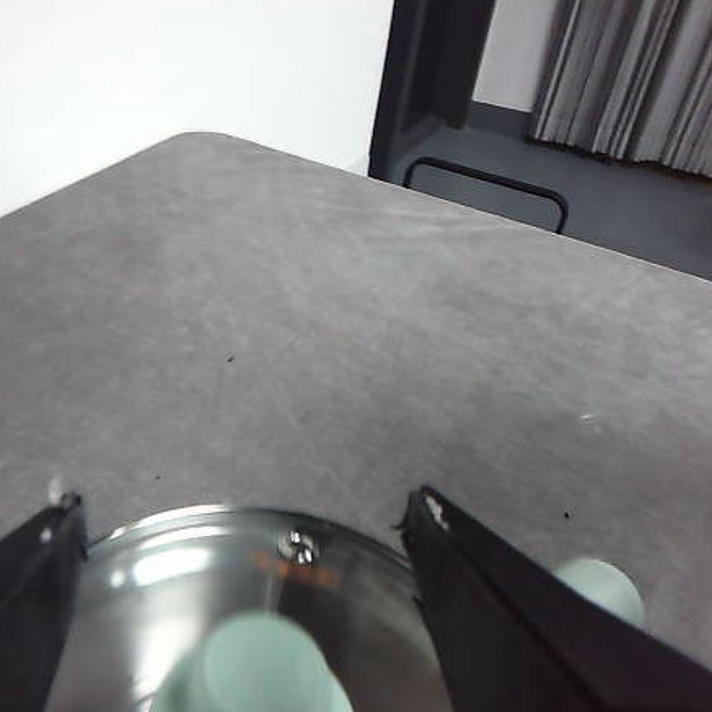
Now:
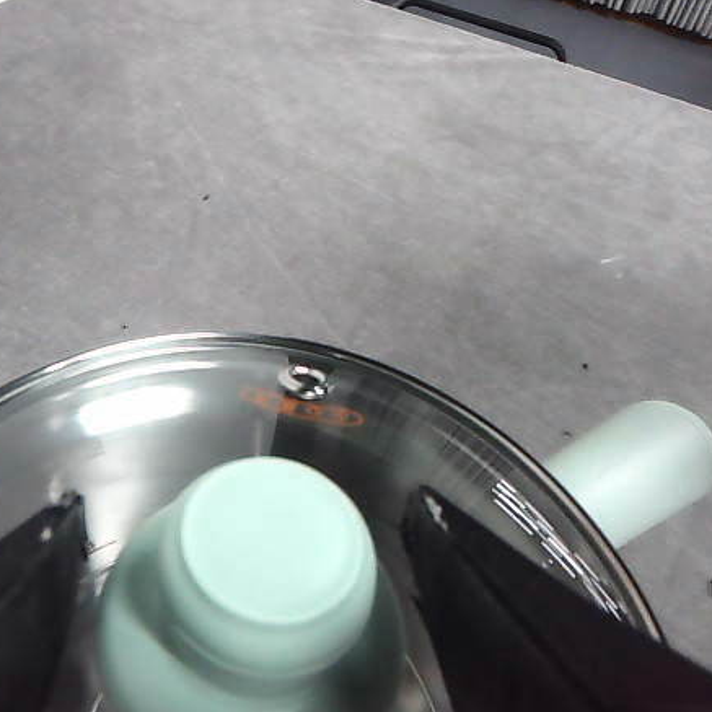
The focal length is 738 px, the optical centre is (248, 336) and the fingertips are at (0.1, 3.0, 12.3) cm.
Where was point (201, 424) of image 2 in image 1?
[220, 578]
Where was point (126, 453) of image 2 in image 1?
[161, 602]
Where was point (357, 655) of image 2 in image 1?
out of view
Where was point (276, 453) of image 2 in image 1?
[279, 601]
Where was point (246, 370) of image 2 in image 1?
[255, 537]
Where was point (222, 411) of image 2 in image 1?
[237, 568]
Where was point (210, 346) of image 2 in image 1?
[228, 517]
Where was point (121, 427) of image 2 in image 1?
[162, 579]
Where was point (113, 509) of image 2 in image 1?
[154, 646]
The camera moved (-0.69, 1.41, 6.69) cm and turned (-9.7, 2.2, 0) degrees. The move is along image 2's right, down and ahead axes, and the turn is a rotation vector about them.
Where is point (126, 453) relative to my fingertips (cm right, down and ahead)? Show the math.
Match in image 1: (161, 602)
Lens distortion: small, but the parallax is too slight for a reliable depth
Depth by eye ≈ 17.9 cm
Right of the camera = (x − centre x) × depth / focal length = (126 − 248) × 17.9 / 738 = -3.0 cm
Down from the camera = (y − centre y) × depth / focal length = (453 − 336) × 17.9 / 738 = 2.8 cm
From the fingertips = (right, down, depth) − fingertips = (-3.0, 2.8, 17.9) − (0.1, 3.0, 12.3) = (-3.1, -0.2, 5.6) cm
Between the fingers? no
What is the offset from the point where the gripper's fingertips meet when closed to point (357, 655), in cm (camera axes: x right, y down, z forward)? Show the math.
Match in image 1: out of view, so can't triangulate
Depth by eye ≈ 10.3 cm
Right of the camera = (x − centre x) × depth / focal length = (357 − 248) × 10.3 / 738 = 1.5 cm
Down from the camera = (y − centre y) × depth / focal length = (655 − 336) × 10.3 / 738 = 4.5 cm
From the fingertips = (right, down, depth) − fingertips = (1.5, 4.5, 10.3) − (0.1, 3.0, 12.3) = (1.4, 1.5, -2.0) cm
Between the fingers? yes
